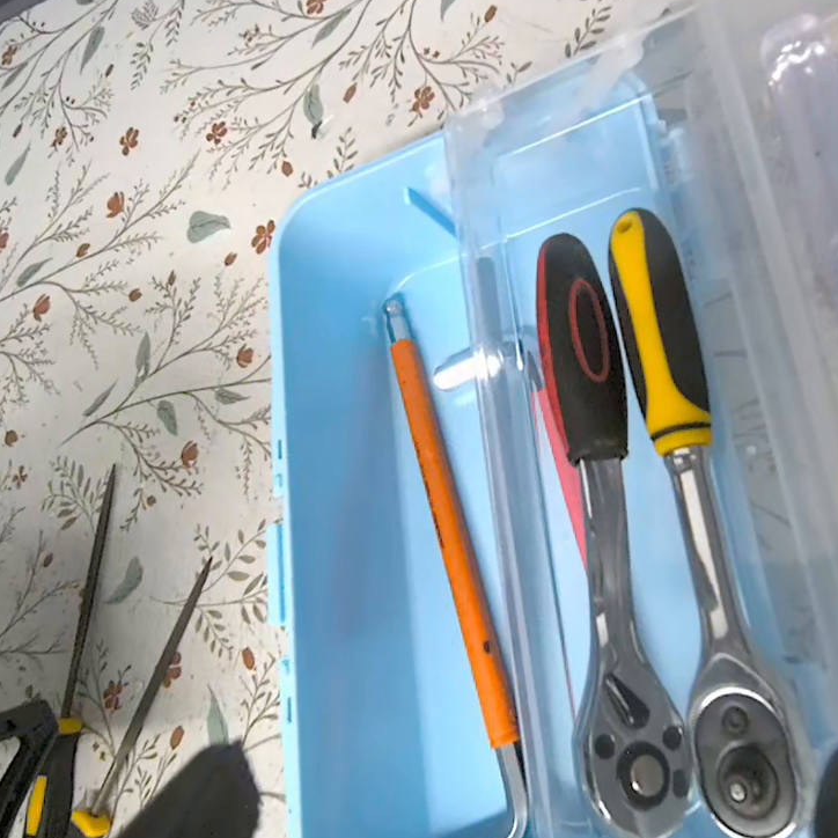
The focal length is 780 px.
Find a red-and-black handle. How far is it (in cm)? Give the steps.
Location: (583, 367)
Edge pixels: (561, 234), (597, 459)
Size in the image = √((597 - 561)² + (459 - 234)²) = 228 px
Real size ≈ 6.5 cm
Depth = focal length · real size / size in the image = 780 · 6.5 / 228 = 22.2 cm
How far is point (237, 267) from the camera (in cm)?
41.0
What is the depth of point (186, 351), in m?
0.410
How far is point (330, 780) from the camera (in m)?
0.251
